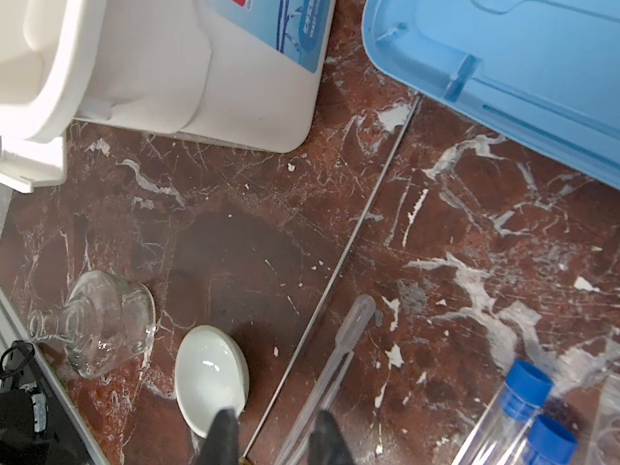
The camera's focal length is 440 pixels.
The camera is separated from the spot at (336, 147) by 28 cm.
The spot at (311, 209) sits 29 cm from the camera.
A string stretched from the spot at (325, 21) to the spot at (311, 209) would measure 11 cm.
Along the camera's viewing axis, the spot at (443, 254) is 24 cm out.
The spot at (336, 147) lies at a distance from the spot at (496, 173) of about 10 cm.
